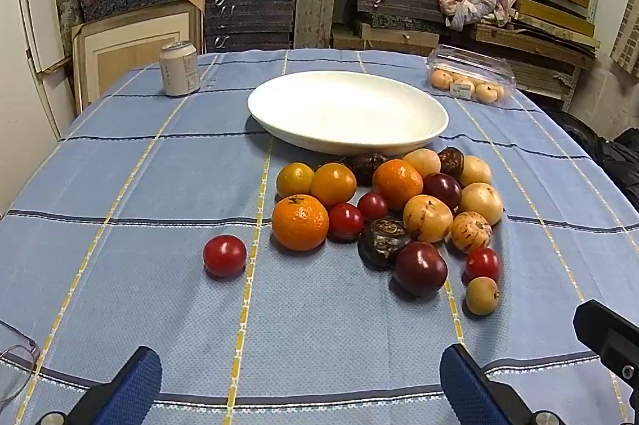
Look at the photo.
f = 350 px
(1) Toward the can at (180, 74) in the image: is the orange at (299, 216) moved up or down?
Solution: Up.
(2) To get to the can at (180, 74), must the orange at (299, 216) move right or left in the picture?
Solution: Left.
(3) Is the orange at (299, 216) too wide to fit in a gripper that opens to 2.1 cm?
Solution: Yes.
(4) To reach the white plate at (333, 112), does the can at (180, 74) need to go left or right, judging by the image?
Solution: Right.
